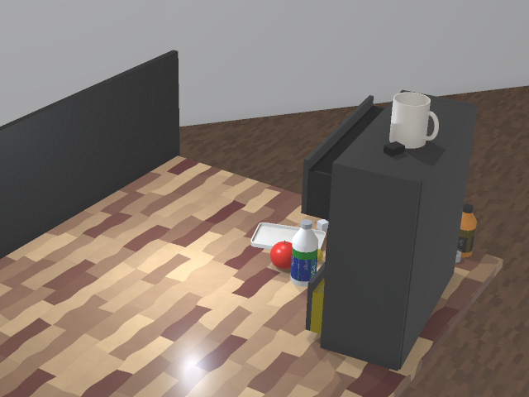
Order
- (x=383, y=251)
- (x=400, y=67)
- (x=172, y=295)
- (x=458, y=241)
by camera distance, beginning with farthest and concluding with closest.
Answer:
(x=400, y=67), (x=458, y=241), (x=172, y=295), (x=383, y=251)

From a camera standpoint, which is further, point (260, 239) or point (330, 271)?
point (260, 239)

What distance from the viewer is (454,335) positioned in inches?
154.96

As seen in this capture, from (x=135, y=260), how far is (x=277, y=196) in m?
0.555

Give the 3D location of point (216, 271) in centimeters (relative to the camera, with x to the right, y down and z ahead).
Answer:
(-13.0, 19.7, 257.4)

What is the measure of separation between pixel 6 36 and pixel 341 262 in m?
3.487

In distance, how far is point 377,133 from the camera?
2200 millimetres

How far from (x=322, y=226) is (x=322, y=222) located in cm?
1.4

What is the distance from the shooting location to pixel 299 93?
19.303 feet

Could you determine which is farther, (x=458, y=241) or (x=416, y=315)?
(x=458, y=241)

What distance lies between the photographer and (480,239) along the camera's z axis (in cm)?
463.0

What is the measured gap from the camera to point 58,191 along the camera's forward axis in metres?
2.727

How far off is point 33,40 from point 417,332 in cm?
348.7

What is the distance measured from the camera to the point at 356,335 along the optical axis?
87.67 inches

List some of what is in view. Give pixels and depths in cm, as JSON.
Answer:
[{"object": "bottle", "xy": [467, 231], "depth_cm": 263.3}]

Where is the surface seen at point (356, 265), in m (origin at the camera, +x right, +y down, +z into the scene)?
(0.207, 0.149, 2.142)

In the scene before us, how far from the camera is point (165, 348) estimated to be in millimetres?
2271

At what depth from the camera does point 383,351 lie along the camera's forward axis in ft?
7.260
